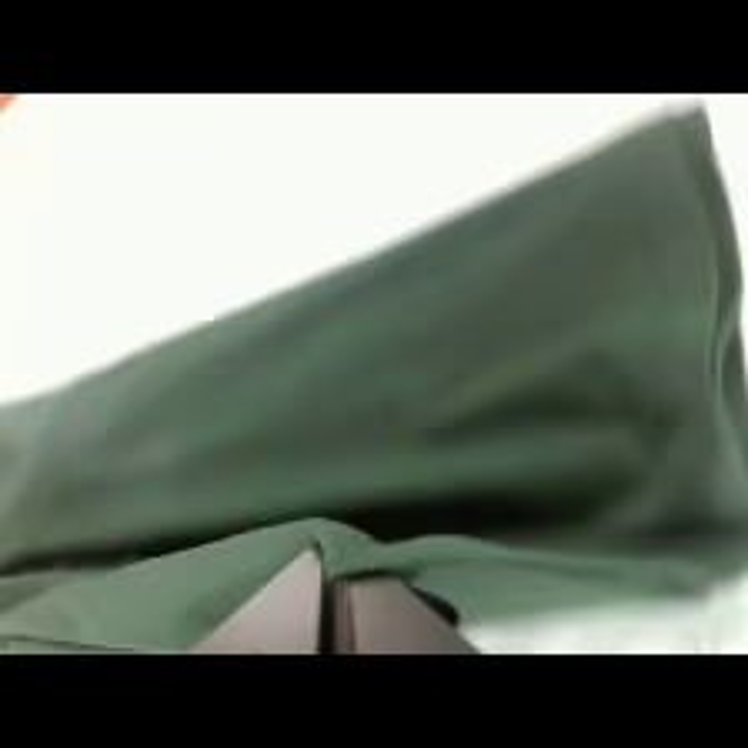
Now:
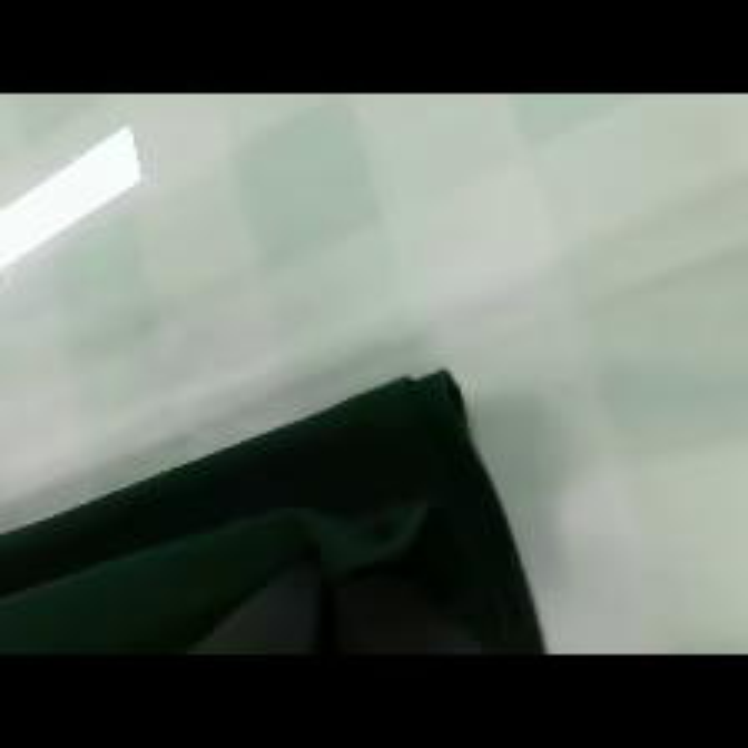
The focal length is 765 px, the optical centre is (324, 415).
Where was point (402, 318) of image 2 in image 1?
out of view
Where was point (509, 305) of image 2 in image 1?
out of view
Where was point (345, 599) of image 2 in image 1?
on the gripper
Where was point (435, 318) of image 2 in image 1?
out of view
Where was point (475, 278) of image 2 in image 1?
out of view
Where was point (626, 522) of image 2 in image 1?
out of view
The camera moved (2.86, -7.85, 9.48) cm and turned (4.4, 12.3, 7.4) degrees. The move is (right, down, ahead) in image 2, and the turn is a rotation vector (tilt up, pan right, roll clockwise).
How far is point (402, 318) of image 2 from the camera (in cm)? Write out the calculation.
Match in image 1: out of view, so can't triangulate
Depth by eye: about 21.0 cm
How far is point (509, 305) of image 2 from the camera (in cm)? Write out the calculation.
Match in image 1: out of view, so can't triangulate
Depth by eye: about 19.5 cm
